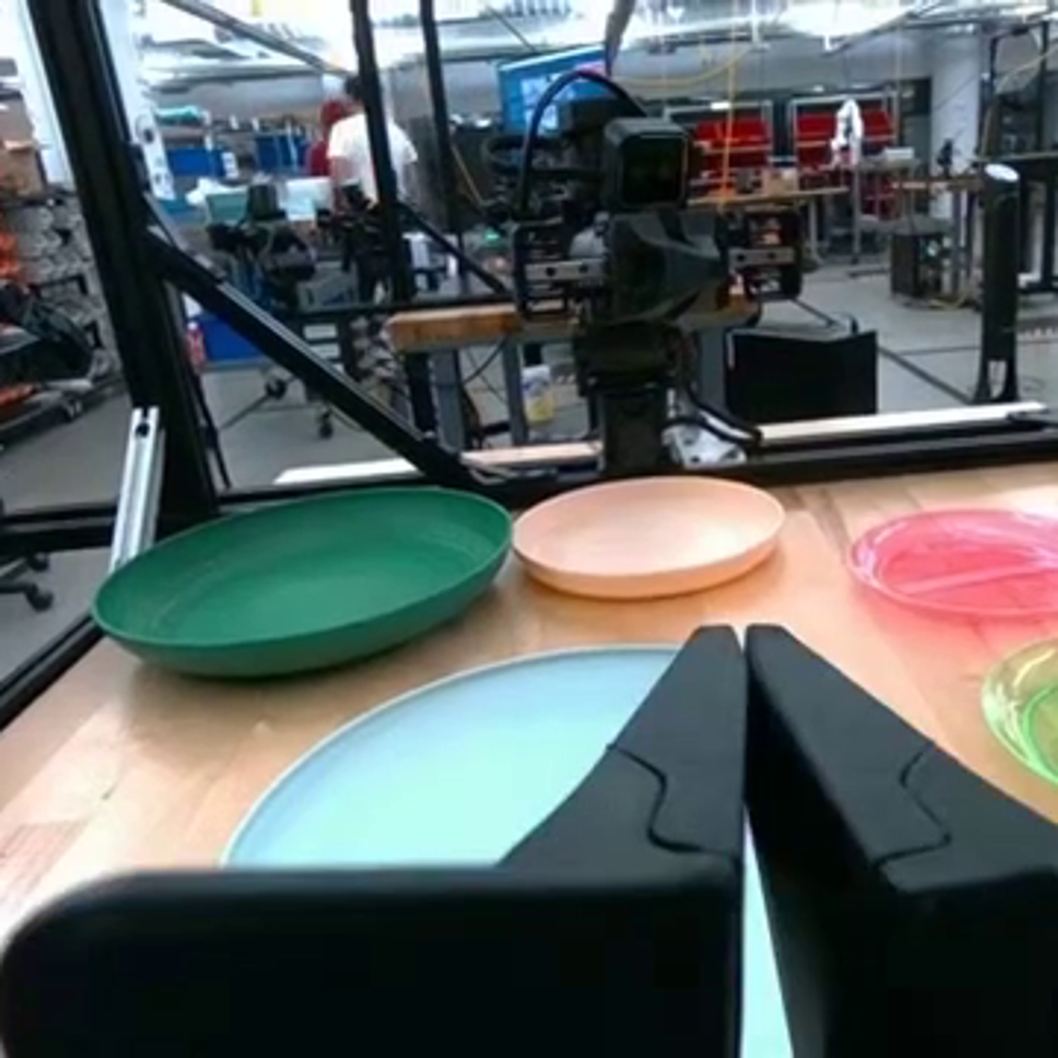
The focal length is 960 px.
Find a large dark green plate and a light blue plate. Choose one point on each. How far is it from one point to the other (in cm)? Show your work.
Large dark green plate: pixel (289, 589), depth ≈ 61.8 cm
Light blue plate: pixel (433, 780), depth ≈ 37.6 cm
Gap in the image plane ≈ 16.0 cm
Depth gap = 61.8 - 37.6 = 24.2 cm
Total distance = √(gap in the image plane² + depth gap²) = √(16.0² + 24.2²) = 29.0 cm
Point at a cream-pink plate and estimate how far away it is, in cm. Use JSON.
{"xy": [648, 539], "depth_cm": 64.9}
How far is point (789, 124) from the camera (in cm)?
460.5
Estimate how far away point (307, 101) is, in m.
4.351
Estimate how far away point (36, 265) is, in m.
4.070
